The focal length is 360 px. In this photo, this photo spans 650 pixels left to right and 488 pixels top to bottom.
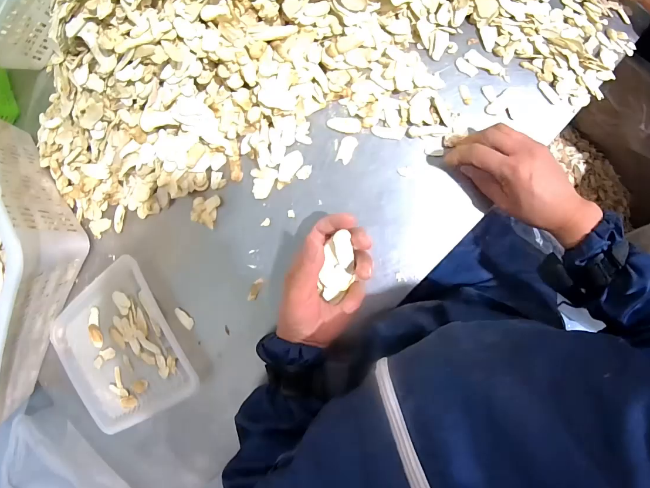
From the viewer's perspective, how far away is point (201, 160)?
0.41 meters

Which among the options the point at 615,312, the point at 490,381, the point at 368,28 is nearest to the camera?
the point at 490,381

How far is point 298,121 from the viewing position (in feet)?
1.31

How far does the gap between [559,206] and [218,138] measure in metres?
0.38

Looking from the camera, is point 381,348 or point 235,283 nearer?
point 381,348

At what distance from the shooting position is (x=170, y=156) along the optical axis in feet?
1.23

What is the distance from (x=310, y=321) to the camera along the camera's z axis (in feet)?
1.20

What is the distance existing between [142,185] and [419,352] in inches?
15.35

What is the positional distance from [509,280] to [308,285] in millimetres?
284

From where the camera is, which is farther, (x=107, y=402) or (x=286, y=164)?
(x=107, y=402)

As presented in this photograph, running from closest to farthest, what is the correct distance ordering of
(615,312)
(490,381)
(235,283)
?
(490,381), (615,312), (235,283)

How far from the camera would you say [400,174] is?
1.284ft

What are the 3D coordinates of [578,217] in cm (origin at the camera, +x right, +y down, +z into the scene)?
(24.4, -3.0, 28.8)

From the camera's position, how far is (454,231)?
0.39 metres

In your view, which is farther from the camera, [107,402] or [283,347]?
[107,402]

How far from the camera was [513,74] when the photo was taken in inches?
14.18

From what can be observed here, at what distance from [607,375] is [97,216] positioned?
59.3 centimetres

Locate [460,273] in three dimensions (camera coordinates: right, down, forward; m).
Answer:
(0.173, 0.037, 0.442)

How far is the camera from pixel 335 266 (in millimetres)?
360

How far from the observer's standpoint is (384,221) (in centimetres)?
39.9

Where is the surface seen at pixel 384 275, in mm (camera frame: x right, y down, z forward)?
(67, 36, 403)

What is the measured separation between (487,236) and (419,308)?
16.0 centimetres

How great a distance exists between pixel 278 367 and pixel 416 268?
0.614ft
